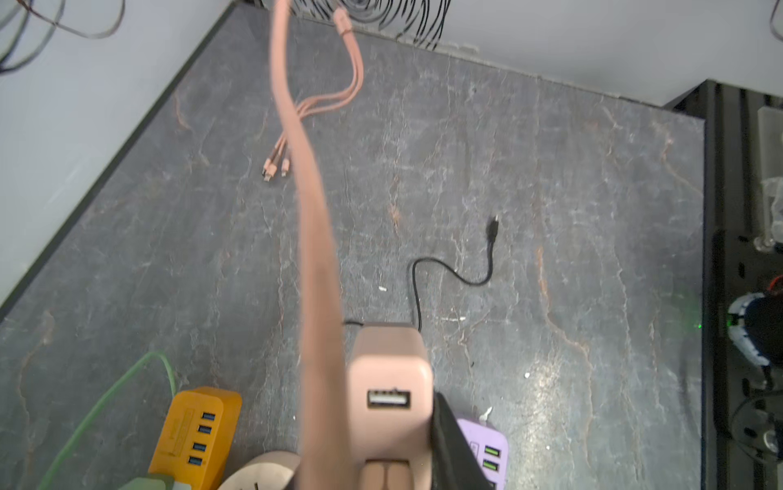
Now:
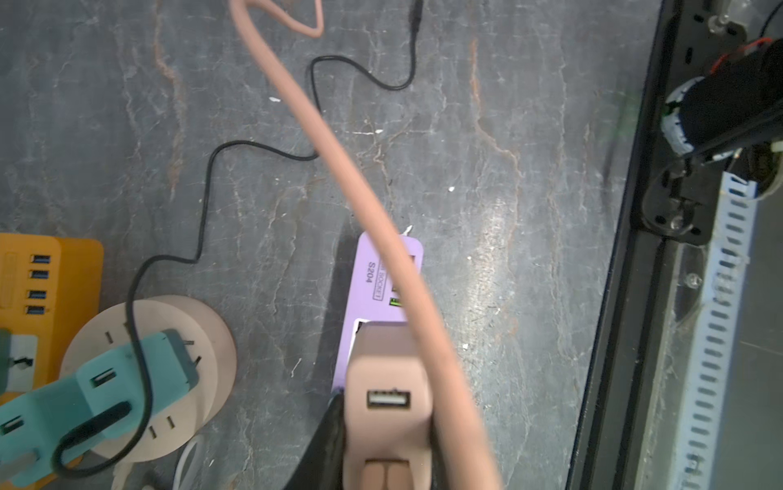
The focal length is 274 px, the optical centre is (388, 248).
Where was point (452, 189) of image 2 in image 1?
[527, 375]
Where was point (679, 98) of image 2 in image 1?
[742, 312]
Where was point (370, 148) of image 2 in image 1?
[455, 333]
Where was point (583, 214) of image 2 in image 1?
[661, 414]
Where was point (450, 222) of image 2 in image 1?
[527, 408]
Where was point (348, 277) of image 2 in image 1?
hidden
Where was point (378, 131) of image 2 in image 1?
[462, 318]
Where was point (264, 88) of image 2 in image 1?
[375, 280]
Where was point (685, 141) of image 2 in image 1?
[758, 354]
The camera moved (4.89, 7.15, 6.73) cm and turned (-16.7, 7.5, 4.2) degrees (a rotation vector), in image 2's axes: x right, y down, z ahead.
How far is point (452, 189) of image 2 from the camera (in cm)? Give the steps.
In image 1: (527, 375)
Lens distortion: small, but non-square pixels can throw off triangulation
Depth: about 23.7 cm
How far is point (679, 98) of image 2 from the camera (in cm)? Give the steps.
In image 1: (742, 312)
Lens distortion: small, but non-square pixels can throw off triangulation
Depth: about 23.8 cm
